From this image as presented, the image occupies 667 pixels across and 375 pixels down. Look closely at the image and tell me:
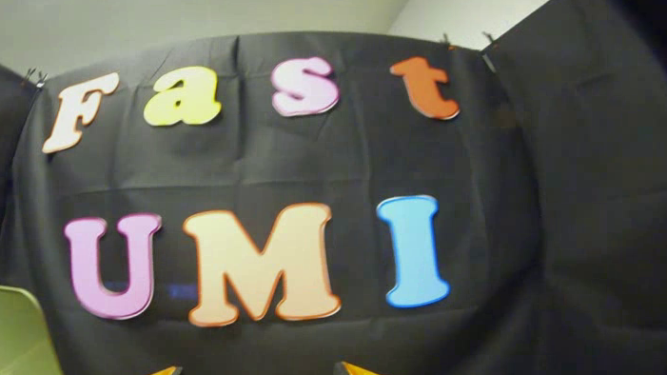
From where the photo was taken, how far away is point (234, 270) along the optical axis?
686 mm

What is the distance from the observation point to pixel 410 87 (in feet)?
3.210

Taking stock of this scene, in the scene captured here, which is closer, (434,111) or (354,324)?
(354,324)

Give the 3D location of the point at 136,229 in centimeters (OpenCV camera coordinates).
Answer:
(-48.5, 10.2, 66.6)

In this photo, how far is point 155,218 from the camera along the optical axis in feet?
2.267

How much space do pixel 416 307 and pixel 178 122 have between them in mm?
855

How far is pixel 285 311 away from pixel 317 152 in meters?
0.465

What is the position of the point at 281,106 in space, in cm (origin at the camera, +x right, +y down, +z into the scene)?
(-13.7, -27.2, 88.5)

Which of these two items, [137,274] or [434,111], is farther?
[434,111]

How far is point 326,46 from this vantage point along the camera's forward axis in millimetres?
1020

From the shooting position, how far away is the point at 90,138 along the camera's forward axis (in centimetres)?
73.0

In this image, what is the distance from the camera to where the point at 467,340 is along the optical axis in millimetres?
721

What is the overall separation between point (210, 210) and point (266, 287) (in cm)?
25.7

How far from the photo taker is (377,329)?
690mm

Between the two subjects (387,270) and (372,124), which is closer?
(387,270)

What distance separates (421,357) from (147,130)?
1.029 metres

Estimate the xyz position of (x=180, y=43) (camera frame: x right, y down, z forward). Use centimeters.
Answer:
(-48.6, -62.9, 93.9)

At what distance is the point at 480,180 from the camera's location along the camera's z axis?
0.874 meters

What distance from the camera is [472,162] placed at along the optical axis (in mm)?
894

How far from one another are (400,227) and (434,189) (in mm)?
165

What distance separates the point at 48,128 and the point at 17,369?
3.170 feet
